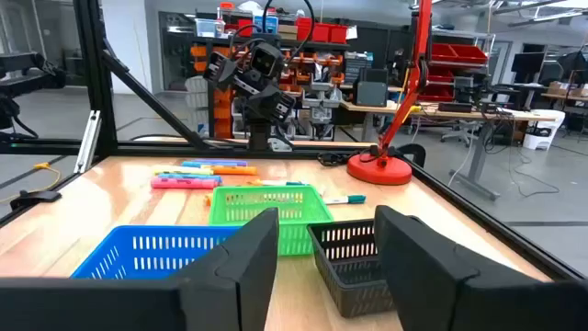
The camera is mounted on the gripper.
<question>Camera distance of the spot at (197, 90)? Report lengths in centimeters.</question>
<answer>255.6 centimeters</answer>
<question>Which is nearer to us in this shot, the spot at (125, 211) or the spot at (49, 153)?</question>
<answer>The spot at (125, 211)</answer>
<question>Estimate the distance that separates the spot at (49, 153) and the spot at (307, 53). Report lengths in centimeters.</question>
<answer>179.4 centimeters</answer>
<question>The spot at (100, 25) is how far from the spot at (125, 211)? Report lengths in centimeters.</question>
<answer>42.4 centimeters</answer>
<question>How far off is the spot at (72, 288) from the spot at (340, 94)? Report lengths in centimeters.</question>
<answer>235.4 centimeters</answer>
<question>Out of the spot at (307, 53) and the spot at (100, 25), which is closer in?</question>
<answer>The spot at (100, 25)</answer>
